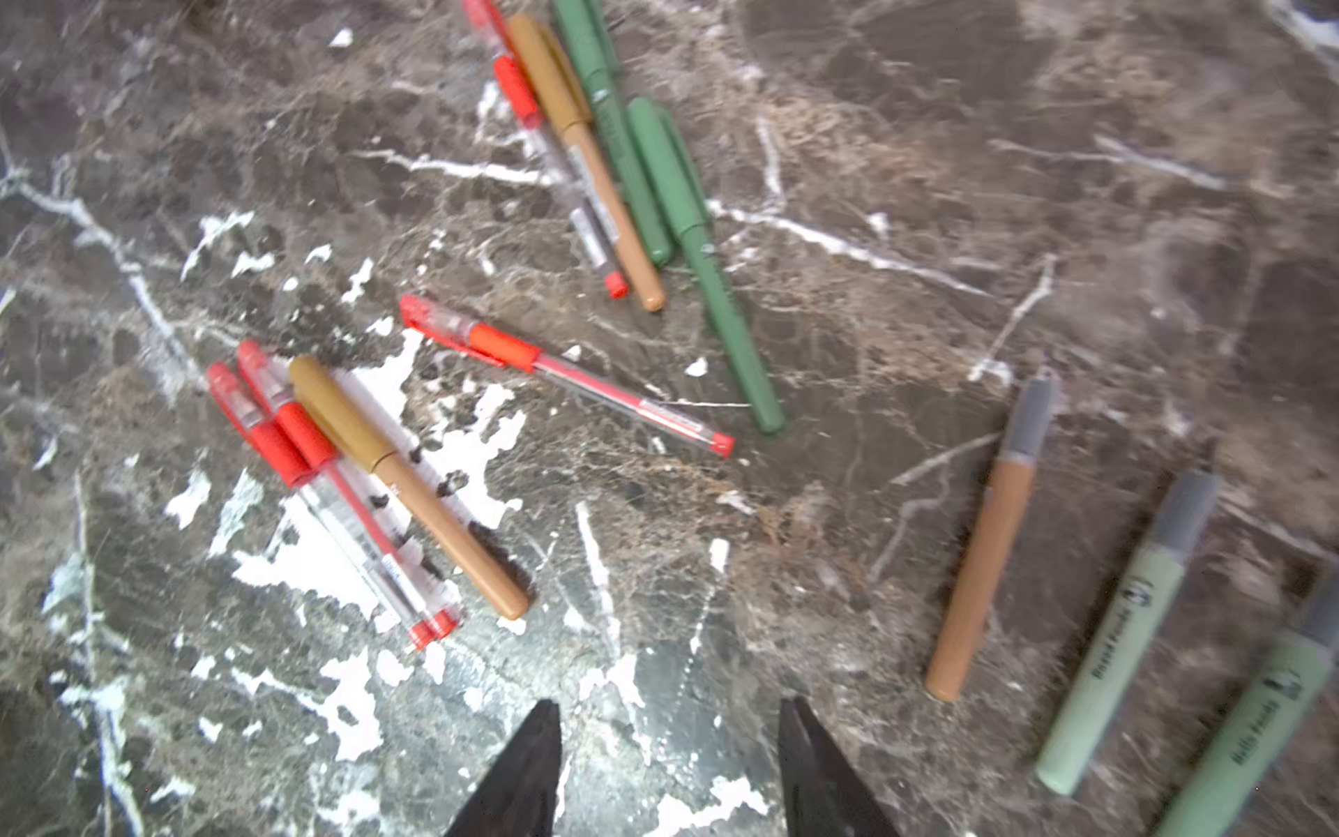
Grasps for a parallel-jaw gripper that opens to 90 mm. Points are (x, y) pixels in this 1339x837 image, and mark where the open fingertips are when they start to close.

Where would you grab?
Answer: [[937, 516], [1034, 557]]

